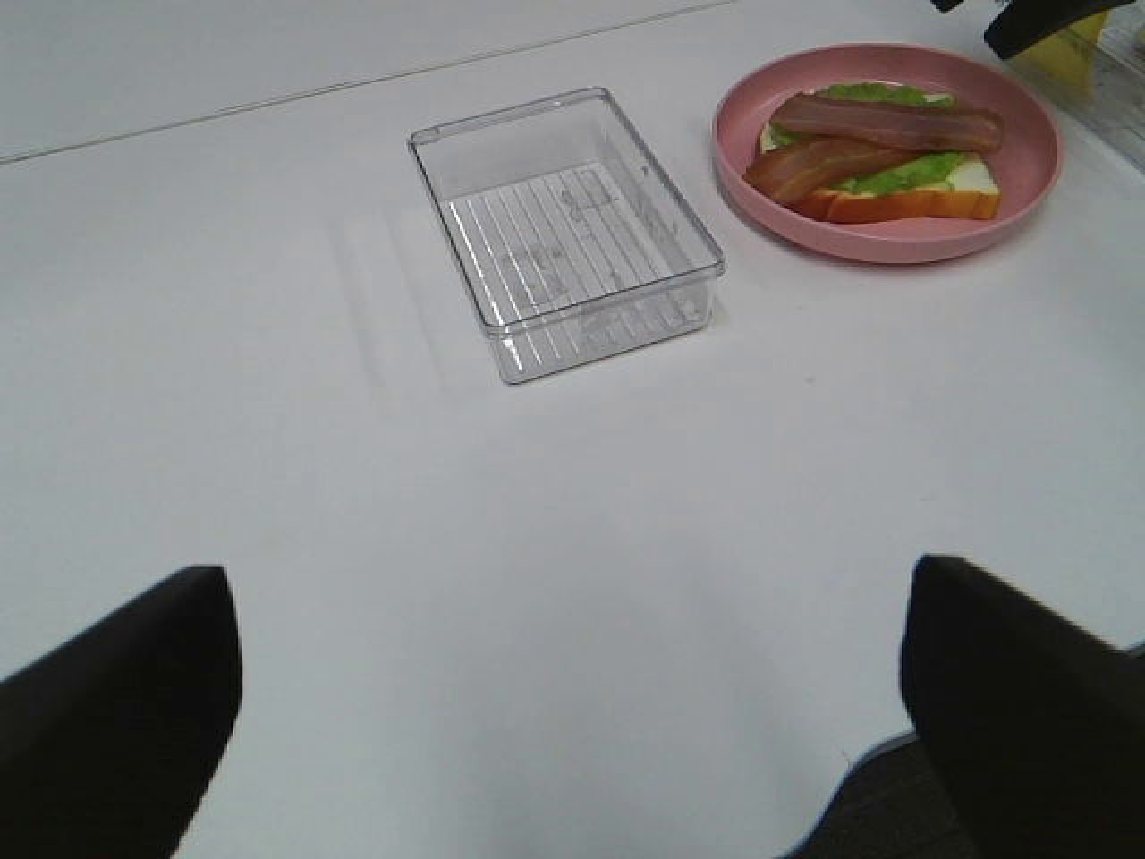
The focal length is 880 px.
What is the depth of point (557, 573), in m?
0.399
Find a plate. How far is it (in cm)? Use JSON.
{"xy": [1027, 161], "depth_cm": 54.8}
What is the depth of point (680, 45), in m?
0.695
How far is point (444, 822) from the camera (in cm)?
33.4
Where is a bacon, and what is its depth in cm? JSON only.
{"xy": [900, 126], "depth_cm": 53.9}
